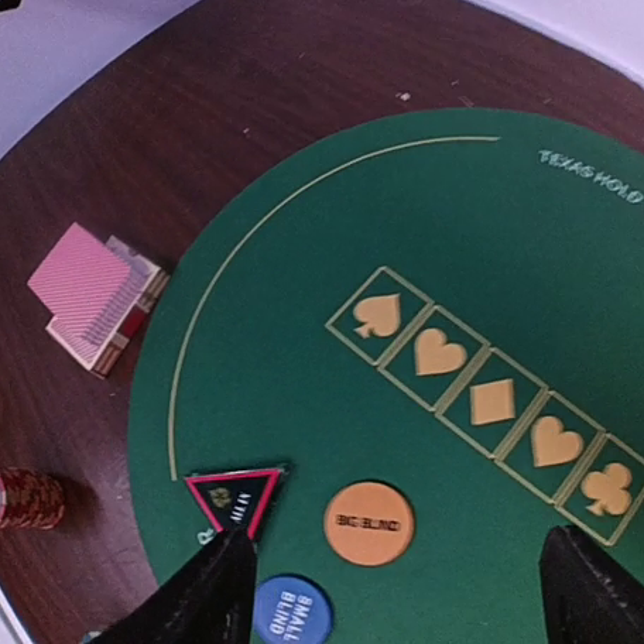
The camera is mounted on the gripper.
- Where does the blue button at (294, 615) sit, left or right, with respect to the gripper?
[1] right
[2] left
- 2
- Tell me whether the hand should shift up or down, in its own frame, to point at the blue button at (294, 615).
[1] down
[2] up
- 1
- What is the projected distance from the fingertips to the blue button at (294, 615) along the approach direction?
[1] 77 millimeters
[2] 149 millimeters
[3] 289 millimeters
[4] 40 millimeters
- 1
